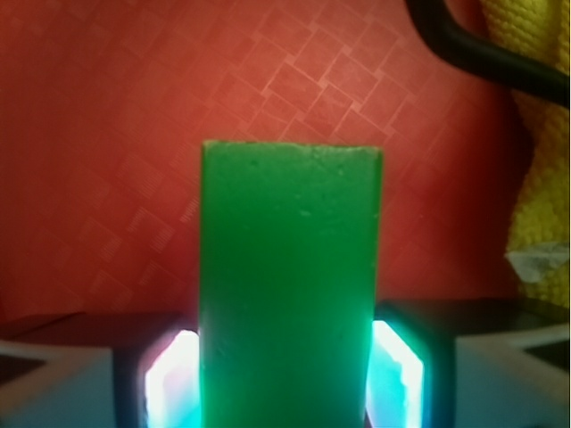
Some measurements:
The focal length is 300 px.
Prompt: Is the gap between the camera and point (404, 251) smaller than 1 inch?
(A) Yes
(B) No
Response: (B)

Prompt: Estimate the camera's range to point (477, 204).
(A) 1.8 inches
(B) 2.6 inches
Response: (B)

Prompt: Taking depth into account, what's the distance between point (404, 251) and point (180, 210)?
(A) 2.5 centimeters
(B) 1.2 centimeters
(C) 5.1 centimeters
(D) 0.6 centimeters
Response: (C)

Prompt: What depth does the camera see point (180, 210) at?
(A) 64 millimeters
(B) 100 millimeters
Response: (A)

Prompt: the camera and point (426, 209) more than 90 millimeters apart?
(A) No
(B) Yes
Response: (A)

